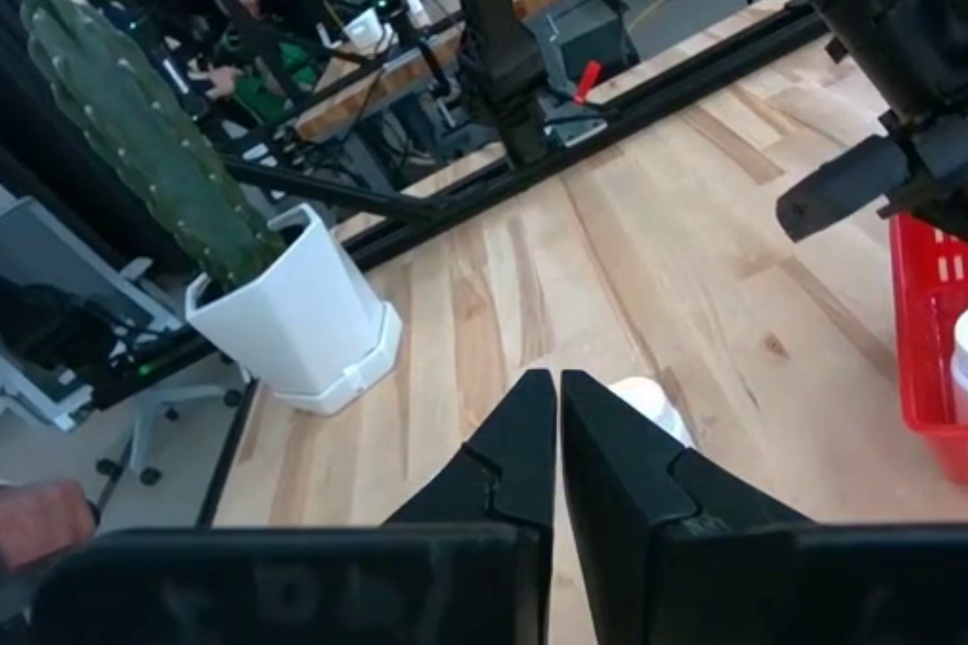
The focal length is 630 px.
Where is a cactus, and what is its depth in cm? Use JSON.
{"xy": [115, 98], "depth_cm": 41.2}
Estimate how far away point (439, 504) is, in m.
0.06
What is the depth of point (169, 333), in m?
0.82
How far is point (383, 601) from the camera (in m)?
0.04
